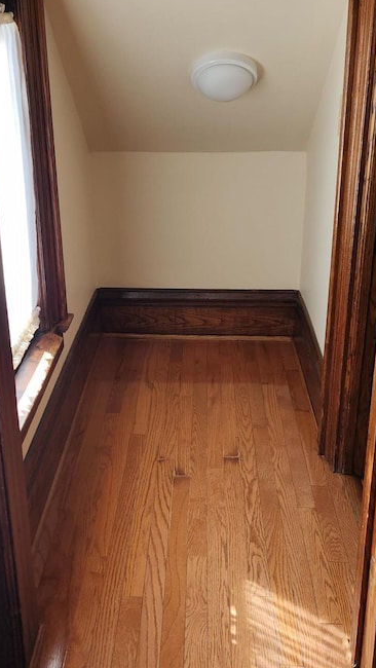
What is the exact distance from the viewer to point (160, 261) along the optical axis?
347 cm

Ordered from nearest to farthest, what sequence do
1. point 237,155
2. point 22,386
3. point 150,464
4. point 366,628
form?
point 366,628
point 22,386
point 150,464
point 237,155

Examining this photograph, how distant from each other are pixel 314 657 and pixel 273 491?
655 millimetres

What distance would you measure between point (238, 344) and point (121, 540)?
1.45m

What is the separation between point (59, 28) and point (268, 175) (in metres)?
1.14

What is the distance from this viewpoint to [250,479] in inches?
96.4

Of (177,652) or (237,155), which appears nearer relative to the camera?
(177,652)

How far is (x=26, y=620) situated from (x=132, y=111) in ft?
6.49

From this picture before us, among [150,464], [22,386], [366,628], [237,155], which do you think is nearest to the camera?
[366,628]

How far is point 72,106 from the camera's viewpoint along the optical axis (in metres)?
2.89

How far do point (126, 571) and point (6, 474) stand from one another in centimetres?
63

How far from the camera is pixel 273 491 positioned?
239 centimetres

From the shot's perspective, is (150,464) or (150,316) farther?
(150,316)

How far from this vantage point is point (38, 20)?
223 cm

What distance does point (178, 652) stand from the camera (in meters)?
1.79

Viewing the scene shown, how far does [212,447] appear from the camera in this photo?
2619mm

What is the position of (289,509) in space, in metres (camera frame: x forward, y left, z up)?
(2.31, -0.30, -0.53)

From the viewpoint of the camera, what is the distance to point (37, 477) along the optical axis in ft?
7.33

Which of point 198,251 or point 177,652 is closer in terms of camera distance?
point 177,652

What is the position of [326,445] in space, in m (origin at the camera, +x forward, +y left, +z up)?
(2.53, -0.45, -0.37)

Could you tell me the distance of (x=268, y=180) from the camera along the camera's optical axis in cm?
332

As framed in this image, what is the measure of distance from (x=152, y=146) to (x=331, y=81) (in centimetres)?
85

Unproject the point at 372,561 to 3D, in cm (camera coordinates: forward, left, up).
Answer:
(157, -38, -46)
